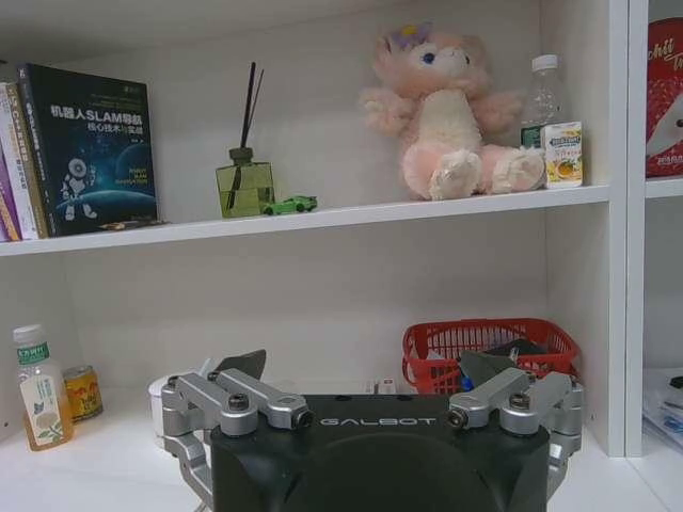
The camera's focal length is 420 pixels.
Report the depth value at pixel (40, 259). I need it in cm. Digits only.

32.4

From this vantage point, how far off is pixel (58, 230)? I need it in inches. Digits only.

10.1

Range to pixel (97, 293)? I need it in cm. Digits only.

34.5

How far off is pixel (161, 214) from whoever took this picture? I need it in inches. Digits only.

12.8

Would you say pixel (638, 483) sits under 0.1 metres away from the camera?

No.

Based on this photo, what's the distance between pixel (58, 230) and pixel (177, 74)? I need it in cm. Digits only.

13.3

